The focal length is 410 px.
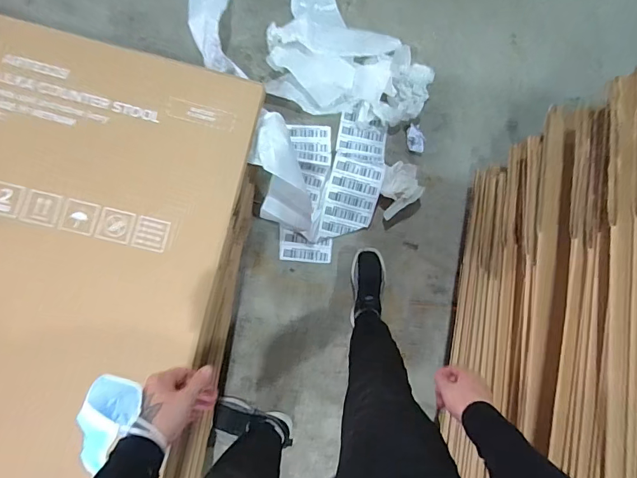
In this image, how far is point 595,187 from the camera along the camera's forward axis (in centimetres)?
79.2

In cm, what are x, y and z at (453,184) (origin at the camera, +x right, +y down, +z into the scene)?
(44.1, -17.6, 134.7)

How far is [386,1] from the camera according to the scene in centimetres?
135.8

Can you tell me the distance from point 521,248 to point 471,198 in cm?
27.7

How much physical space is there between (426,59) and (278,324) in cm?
101.5

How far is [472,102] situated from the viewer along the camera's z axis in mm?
1420

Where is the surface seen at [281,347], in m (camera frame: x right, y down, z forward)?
(-0.112, 0.333, 1.263)

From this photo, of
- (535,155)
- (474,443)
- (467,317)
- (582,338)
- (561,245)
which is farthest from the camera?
(467,317)

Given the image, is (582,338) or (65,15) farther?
(65,15)

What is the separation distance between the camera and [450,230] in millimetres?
1371

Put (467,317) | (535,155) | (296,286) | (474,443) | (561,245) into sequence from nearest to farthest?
(474,443) → (561,245) → (535,155) → (467,317) → (296,286)

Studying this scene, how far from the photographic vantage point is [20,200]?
0.816 meters

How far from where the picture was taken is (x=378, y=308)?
116.1cm

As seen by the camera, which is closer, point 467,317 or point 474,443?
point 474,443

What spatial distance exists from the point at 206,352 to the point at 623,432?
868 mm

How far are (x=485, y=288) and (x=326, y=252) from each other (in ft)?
1.532

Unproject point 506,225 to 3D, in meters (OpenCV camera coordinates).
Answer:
(0.495, -0.036, 1.085)

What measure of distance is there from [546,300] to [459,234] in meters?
0.501

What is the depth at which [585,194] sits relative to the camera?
2.672 ft

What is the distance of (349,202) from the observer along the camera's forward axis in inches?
49.74

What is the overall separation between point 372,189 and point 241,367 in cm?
66.1

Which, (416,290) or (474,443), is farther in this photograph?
(416,290)

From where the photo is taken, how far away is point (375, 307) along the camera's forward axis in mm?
1161
